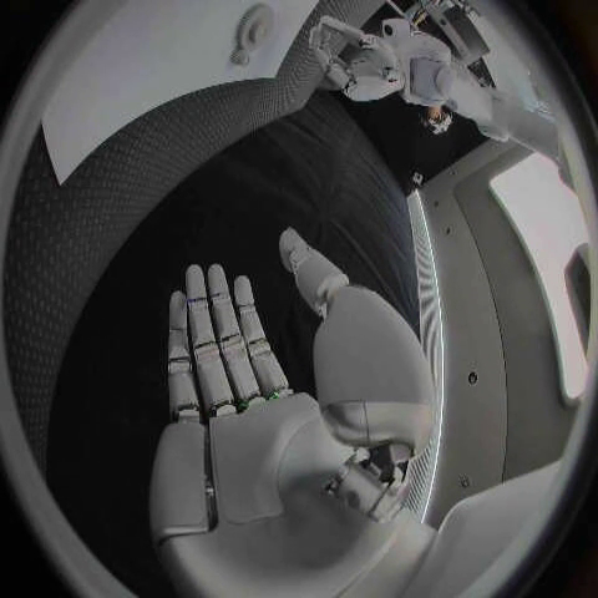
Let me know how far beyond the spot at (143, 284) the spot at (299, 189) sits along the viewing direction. The gap is 18.4 in.
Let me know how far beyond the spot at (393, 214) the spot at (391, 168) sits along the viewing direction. The gap is 17.6 in.
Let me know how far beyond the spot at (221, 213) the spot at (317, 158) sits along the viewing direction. The gap is 16.9 in.
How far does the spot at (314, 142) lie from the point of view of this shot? That's 41.6 in.
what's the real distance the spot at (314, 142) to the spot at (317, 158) Somewhere around 6.6 in.
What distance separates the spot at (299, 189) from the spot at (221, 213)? Roughly 18.3 in in a straight line.
